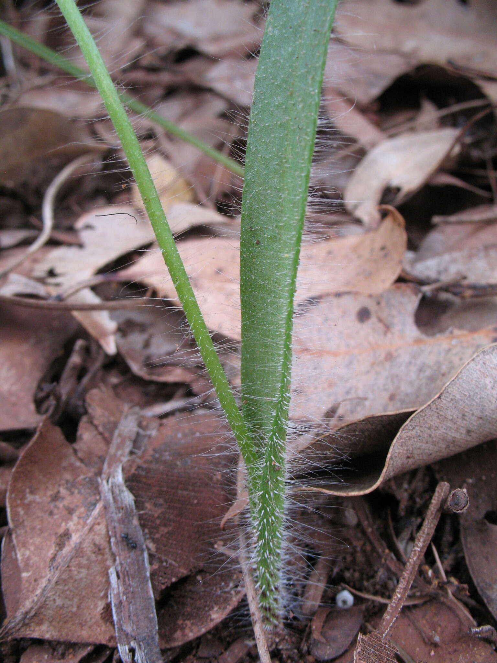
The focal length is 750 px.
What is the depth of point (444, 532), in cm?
13.4
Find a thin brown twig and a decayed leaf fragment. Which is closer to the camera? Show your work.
Thin brown twig: pixel (415, 558), depth ≈ 12.3 cm
Decayed leaf fragment: pixel (313, 275), depth ≈ 17.0 cm
Comparison: 12.3 < 17.0
Answer: thin brown twig
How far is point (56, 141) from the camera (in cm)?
20.6
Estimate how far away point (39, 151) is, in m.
0.205
